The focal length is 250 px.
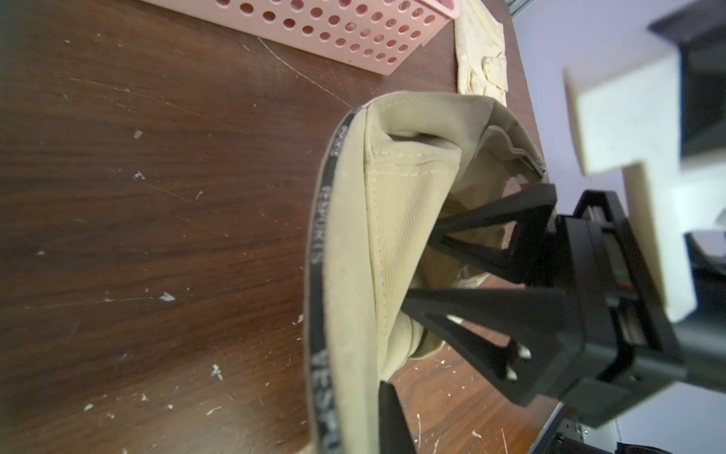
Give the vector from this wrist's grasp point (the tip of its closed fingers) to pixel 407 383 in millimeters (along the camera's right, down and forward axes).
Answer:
(41, 67, 140)

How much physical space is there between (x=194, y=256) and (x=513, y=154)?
200mm

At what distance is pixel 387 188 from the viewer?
4.29 inches

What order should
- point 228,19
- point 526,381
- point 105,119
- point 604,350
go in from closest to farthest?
point 604,350, point 526,381, point 105,119, point 228,19

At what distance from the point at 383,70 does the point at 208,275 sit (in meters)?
0.24

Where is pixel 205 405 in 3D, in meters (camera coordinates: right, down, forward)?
(-0.091, 0.085, 0.147)

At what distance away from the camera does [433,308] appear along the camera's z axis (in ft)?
0.43

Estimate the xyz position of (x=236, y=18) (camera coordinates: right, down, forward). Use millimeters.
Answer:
(-88, -148, 177)

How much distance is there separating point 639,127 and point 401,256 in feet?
0.25

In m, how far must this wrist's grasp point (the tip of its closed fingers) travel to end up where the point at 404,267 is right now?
0.05

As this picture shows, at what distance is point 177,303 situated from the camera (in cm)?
14.7

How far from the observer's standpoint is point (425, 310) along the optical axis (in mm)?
133

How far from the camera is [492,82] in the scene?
1.397ft

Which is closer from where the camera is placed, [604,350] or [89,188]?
[604,350]

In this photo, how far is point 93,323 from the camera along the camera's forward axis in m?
0.13

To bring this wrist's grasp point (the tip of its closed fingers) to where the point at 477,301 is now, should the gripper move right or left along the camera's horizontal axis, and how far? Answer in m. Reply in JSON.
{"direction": "right", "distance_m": 0.052}

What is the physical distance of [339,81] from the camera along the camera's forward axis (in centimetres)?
24.2

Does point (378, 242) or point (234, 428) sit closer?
point (378, 242)

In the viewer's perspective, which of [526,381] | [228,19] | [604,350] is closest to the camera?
[604,350]

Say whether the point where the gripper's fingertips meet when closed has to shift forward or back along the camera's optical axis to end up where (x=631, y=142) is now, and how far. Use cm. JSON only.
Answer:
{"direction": "back", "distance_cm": 2.5}

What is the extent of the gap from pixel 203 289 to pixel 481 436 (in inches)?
12.39

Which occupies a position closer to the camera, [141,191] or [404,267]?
[404,267]

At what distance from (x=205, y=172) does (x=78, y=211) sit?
0.204ft

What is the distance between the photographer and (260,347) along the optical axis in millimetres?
168

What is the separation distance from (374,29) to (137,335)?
256 mm

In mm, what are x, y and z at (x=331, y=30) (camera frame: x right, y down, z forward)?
(-25, -160, 201)

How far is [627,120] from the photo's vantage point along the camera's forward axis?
0.227ft
